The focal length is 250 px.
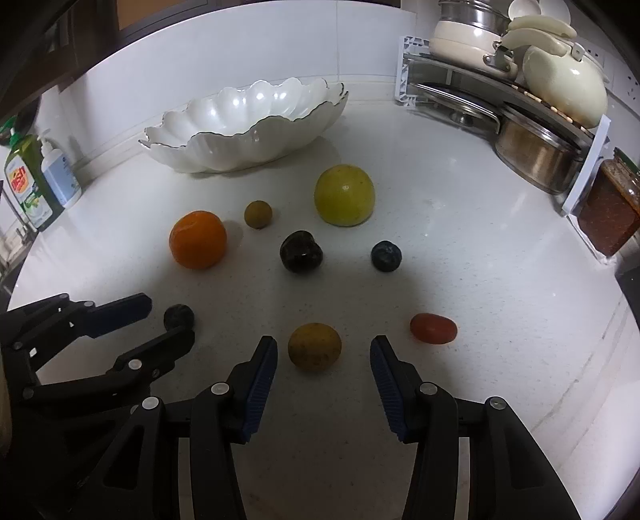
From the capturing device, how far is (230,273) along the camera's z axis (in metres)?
0.171

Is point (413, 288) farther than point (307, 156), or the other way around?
point (307, 156)

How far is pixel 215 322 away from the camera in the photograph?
0.148 metres

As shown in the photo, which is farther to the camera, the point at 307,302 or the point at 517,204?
the point at 517,204

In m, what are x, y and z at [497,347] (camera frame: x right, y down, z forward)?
(0.116, 0.048, 0.129)

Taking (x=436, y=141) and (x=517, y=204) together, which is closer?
(x=517, y=204)

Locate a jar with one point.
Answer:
(610, 211)

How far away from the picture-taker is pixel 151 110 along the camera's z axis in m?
0.315

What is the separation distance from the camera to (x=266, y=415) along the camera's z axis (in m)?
0.115

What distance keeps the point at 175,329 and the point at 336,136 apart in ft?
1.013

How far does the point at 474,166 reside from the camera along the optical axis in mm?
268

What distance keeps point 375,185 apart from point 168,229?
210 mm

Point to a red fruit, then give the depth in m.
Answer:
(433, 327), 0.128 m

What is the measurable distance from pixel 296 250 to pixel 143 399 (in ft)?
0.400

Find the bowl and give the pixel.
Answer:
(248, 124)

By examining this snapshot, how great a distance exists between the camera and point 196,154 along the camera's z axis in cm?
19.6

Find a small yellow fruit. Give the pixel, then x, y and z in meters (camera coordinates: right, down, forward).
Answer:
[315, 346], at (-0.004, 0.035, 0.118)

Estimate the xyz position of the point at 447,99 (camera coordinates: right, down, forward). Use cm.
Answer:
(21.3, -30.0, 30.3)

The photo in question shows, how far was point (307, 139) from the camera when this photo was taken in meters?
0.236

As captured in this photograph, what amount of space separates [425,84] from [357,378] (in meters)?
0.573

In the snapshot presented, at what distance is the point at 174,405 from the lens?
6.7 centimetres

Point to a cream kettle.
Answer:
(565, 83)
